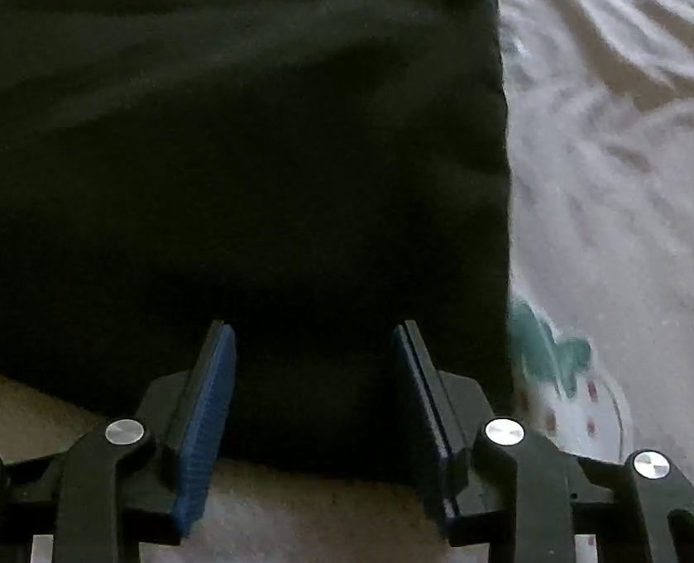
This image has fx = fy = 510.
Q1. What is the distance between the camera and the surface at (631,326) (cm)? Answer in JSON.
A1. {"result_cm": 13.9}

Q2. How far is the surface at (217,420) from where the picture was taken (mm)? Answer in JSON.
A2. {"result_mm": 95}

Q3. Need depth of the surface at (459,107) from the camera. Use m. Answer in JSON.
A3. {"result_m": 0.149}

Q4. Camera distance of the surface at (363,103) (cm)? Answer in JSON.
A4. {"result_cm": 15.0}

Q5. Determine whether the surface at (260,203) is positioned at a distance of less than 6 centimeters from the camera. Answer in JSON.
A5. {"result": false}

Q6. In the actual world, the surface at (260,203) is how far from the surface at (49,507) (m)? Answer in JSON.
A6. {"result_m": 0.095}

